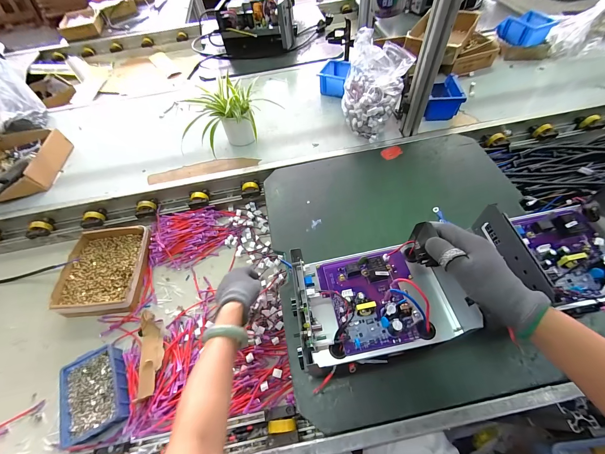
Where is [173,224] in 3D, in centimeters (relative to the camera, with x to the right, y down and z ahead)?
(-35.1, -0.7, 71.8)

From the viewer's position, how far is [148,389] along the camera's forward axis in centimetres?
51.9

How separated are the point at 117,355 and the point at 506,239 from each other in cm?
73.5

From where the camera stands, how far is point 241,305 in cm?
45.4

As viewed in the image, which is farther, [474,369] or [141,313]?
[141,313]

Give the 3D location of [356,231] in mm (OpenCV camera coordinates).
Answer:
(124, 11, 601)

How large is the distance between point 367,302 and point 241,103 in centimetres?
63.9

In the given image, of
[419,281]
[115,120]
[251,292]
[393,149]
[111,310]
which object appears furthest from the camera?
[115,120]

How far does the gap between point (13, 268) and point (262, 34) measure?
1.16 meters

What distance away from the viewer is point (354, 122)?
0.74m

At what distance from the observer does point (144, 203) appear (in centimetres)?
73.1

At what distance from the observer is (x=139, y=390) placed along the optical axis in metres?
0.52

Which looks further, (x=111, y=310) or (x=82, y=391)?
(x=111, y=310)

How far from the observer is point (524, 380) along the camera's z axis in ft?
1.41

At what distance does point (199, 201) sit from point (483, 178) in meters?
0.72

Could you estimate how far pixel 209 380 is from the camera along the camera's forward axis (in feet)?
1.13

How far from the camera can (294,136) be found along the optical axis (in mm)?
810

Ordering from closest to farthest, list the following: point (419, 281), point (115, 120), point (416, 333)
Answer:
1. point (416, 333)
2. point (419, 281)
3. point (115, 120)

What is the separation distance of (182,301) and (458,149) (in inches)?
31.81

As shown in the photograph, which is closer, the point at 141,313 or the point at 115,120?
the point at 141,313

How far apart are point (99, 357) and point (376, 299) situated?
571 millimetres

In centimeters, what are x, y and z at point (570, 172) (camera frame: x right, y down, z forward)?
(71.7, -14.4, 70.6)

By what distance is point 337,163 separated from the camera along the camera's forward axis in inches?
28.66
